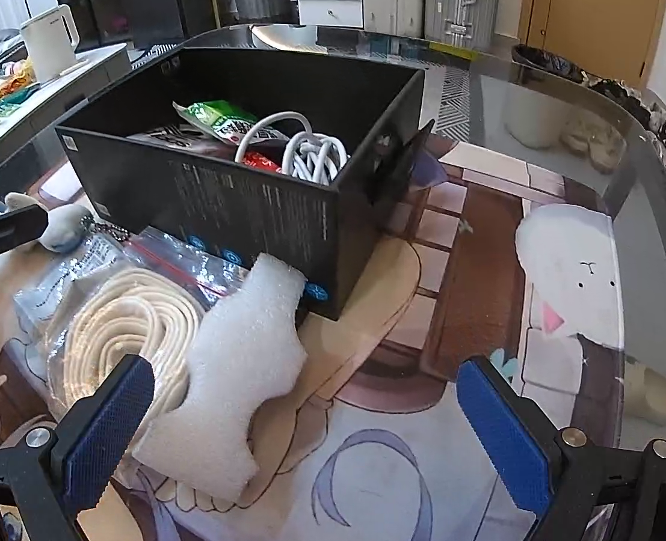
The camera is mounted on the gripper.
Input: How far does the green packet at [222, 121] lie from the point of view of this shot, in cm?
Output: Measured from the camera, the green packet at [222, 121] is 19.2 centimeters away.
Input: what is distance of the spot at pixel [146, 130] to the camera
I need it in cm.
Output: The camera is separated from the spot at pixel [146, 130] by 21.6 centimeters.
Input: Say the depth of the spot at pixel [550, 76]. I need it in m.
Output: Relative to the camera, the spot at pixel [550, 76] sits at a depth of 0.397 meters.
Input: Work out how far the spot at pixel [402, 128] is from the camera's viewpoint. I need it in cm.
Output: The camera is separated from the spot at pixel [402, 128] by 16.1 centimeters.
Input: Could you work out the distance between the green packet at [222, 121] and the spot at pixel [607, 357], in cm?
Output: The distance separating the green packet at [222, 121] and the spot at pixel [607, 357] is roughly 24.6 centimeters.
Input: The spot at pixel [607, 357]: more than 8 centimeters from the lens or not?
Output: Yes
